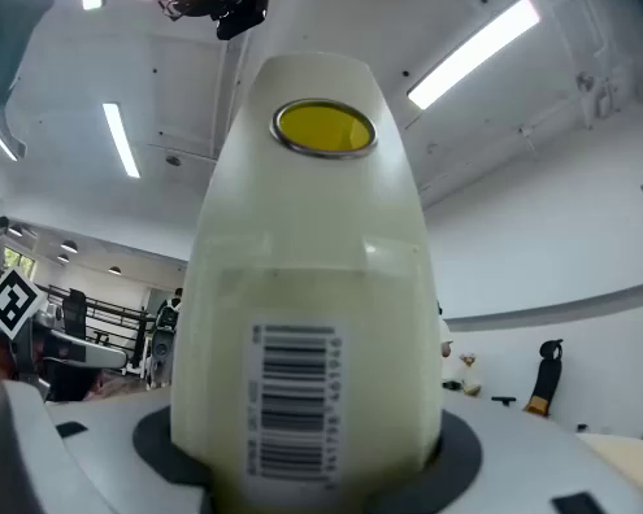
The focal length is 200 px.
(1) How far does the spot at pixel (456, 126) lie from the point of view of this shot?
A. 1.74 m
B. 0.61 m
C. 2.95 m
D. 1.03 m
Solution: A.
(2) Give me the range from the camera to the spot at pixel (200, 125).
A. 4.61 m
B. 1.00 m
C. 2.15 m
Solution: C.
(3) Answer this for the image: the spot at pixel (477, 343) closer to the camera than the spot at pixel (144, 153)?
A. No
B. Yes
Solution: B.
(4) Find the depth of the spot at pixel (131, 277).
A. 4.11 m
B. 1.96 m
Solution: A.
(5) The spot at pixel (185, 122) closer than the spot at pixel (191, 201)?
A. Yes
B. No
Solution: A.
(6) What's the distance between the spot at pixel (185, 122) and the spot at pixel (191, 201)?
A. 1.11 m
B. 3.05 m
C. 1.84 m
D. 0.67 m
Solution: C.
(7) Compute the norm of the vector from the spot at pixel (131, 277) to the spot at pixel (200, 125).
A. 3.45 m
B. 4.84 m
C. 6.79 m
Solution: B.
